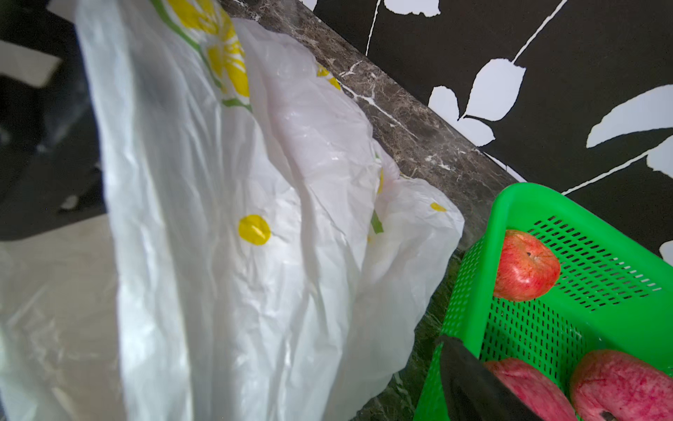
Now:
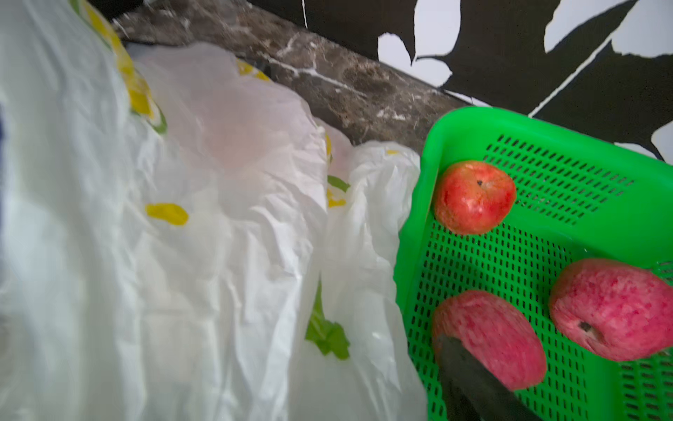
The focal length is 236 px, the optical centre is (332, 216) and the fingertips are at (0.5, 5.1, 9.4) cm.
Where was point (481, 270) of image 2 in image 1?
[513, 339]
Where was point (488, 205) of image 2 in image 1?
[537, 279]
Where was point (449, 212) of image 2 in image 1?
[497, 275]
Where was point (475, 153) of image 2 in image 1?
[523, 224]
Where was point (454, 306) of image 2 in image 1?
[501, 373]
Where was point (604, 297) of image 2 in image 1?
[633, 394]
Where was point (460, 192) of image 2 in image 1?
[512, 260]
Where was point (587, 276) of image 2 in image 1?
[616, 369]
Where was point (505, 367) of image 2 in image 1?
out of view
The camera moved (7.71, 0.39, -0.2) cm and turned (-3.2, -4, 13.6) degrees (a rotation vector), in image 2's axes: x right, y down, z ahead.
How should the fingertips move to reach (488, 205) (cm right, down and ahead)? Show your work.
Match in image 1: (537, 279)
Lens distortion: small
With the camera's turn undone = (537, 279) rotated by (3.2, 4, -13.6) degrees = (574, 214)
Parallax in x = 574 - 488 = 86 px
Pixels from centre = 574 - 332 = 242 px
Depth = (focal length * move right - pixels from centre * move ahead) / parallax = (236 * 7.71 - 242 * (-0.2)) / 86 = (1819.56 - (-48.4)) / 86 = 1867.96 / 86 = 21.7 cm
Right of the camera = (x - centre x) * depth / focal length = (488 - 332) * 21.7 / 236 = 14.3 cm
Down from the camera = (y - centre y) * depth / focal length = (205 - 216) * 21.7 / 236 = -1.0 cm
From the fingertips = (right, down, depth) - fingertips = (14.3, -1.0, 21.7) - (0.5, 5.1, 9.4) = (13.8, -6.1, 12.3) cm
Would closing now pinch that exact spot? no
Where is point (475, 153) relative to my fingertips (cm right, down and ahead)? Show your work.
Match in image 1: (523, 224)
Lens distortion: small
With the camera's turn undone = (523, 224) rotated by (3.2, 4, -13.6) degrees = (548, 161)
Parallax in x = 548 - 475 = 73 px
Pixels from centre = 548 - 332 = 216 px
Depth = (focal length * move right - pixels from centre * move ahead) / parallax = (236 * 7.71 - 216 * (-0.2)) / 73 = (1819.56 - (-43.2)) / 73 = 1862.76 / 73 = 25.5 cm
Right of the camera ~ 15.4 cm
Down from the camera ~ -6.4 cm
From the fingertips = (right, down, depth) - fingertips = (15.4, -6.4, 25.5) - (0.5, 5.1, 9.4) = (14.9, -11.5, 16.1) cm
Would closing now pinch that exact spot? no
